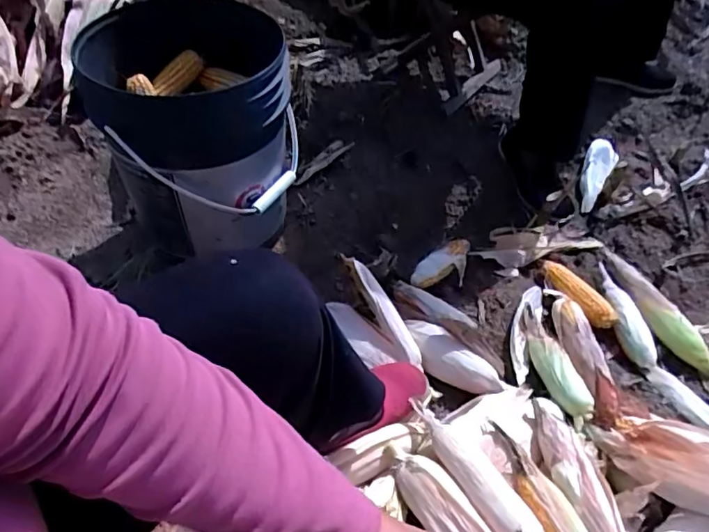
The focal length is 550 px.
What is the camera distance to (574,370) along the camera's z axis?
0.875 metres

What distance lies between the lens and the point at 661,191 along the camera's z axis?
127.0cm

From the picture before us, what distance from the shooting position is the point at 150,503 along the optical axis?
324mm

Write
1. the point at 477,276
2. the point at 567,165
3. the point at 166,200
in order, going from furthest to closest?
1. the point at 567,165
2. the point at 477,276
3. the point at 166,200

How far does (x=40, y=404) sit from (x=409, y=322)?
0.693 m

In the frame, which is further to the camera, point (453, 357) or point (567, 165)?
point (567, 165)

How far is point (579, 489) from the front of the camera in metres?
0.702

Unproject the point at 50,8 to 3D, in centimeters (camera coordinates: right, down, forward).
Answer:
(-77.1, -65.3, 138.6)

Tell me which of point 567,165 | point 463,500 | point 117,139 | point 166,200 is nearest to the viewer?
point 463,500

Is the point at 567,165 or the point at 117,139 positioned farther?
the point at 567,165

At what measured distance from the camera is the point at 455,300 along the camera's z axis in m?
1.030

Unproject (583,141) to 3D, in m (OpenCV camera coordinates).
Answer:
(0.558, -0.303, 1.331)

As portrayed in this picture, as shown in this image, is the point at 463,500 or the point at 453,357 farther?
the point at 453,357

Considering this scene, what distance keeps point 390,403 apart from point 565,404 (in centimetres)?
27.0

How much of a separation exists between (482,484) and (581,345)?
340 mm

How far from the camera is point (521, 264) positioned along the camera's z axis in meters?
1.119

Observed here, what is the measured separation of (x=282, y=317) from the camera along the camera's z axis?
98.4cm

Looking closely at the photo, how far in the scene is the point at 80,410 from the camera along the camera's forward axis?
29.1 cm

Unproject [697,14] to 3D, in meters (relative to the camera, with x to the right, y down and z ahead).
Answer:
(1.066, -0.780, 1.697)

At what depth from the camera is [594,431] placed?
80.4cm

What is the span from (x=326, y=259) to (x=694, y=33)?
1.459 metres

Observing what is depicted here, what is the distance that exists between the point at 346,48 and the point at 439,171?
54.8 cm

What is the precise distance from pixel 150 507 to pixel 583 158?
1250 mm
